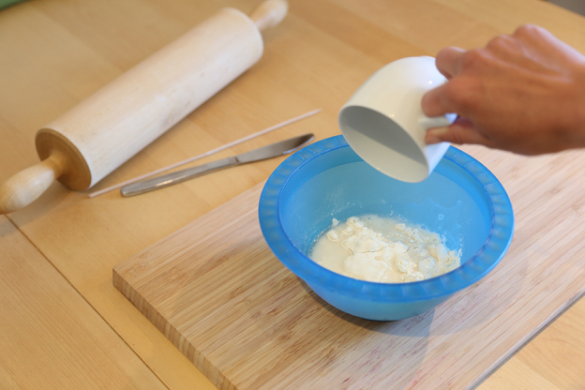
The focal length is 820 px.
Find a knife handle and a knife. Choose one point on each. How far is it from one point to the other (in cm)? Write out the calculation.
Knife handle: pixel (176, 177), depth ≈ 76.2 cm
Knife: pixel (217, 166), depth ≈ 77.1 cm
Offset in the image plane ≈ 3.9 cm
Depth offset = 77.1 − 76.2 = 0.9 cm
Straight-line distance = √(offset in the image plane² + depth offset²) = √(3.9² + 0.9²) = 4.0 cm
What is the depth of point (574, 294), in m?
0.65
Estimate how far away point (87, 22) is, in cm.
95.1
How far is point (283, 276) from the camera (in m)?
0.66
